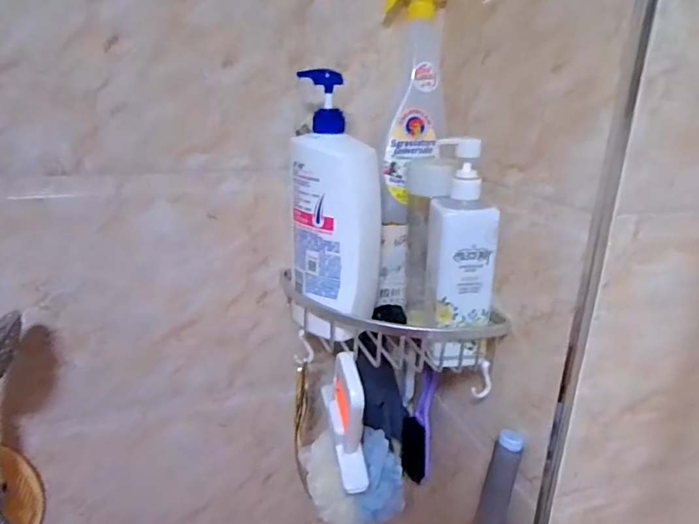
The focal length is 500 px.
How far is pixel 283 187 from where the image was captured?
0.609 m

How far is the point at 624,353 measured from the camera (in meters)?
0.471

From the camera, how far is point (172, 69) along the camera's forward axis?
523 mm

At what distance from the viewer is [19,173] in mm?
491

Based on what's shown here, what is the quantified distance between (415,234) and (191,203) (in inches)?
10.24

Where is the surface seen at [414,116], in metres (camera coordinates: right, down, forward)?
(0.076, -0.171, 0.585)

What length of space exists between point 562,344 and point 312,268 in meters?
0.267

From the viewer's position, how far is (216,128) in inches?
22.09

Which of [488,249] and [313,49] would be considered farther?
[313,49]

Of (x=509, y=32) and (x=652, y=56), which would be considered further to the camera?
(x=509, y=32)

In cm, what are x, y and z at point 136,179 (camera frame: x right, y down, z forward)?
(-23.2, -9.0, 54.2)

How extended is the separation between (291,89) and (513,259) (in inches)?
12.25

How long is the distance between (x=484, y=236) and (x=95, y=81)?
0.417 m

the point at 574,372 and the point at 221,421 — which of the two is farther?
the point at 221,421

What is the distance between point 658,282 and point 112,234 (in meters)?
0.554

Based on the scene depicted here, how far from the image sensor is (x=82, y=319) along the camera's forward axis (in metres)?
0.557

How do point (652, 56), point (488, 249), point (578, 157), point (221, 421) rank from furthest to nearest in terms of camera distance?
point (221, 421), point (488, 249), point (578, 157), point (652, 56)

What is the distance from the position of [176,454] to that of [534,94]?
601 millimetres

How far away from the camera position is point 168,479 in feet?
2.129

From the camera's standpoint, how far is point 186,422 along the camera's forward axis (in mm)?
646

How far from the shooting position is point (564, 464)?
487 millimetres

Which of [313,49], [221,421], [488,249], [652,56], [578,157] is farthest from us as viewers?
[221,421]

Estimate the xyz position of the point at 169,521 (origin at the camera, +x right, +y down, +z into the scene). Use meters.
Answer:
(-0.237, 0.342, 0.655)
